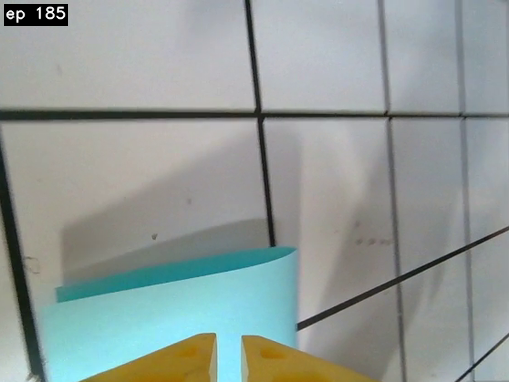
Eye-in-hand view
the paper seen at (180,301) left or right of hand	Left.
